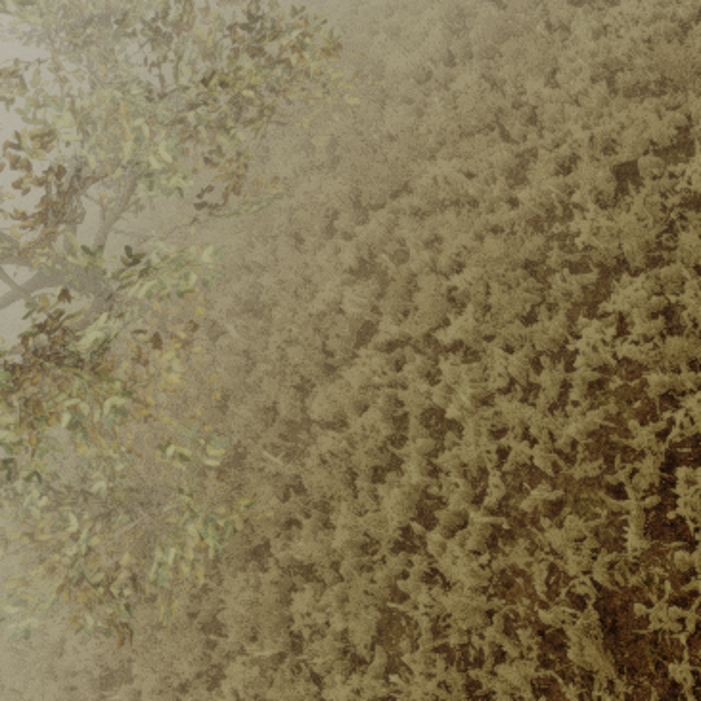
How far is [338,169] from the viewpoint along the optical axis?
10247 millimetres

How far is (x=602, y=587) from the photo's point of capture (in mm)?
5954

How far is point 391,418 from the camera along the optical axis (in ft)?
26.2

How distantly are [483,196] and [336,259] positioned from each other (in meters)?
2.42

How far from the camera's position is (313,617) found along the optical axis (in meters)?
7.24

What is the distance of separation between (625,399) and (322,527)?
3.85m

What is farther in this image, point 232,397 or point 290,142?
point 290,142

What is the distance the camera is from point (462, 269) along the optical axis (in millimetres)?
7600

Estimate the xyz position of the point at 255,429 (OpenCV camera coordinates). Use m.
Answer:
(-1.41, 1.10, 9.06)

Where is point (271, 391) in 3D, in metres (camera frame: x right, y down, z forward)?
(-1.17, 0.53, 8.84)

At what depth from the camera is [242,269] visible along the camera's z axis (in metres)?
11.2

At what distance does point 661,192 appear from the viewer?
274 inches

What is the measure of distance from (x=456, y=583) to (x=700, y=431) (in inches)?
104

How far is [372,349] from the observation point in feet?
27.4

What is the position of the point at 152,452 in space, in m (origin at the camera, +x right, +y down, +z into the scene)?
(-3.29, 1.62, 10.13)

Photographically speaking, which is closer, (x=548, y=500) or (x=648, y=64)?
(x=548, y=500)

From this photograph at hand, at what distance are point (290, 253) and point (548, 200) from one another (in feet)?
13.8

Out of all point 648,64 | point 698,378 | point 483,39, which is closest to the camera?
point 698,378

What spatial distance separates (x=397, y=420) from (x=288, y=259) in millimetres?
3346

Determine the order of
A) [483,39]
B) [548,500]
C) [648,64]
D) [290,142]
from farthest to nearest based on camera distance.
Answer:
[290,142] > [483,39] > [648,64] > [548,500]

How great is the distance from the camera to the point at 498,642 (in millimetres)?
6277

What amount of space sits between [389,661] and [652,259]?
5.04 metres

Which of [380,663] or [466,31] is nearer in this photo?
[380,663]
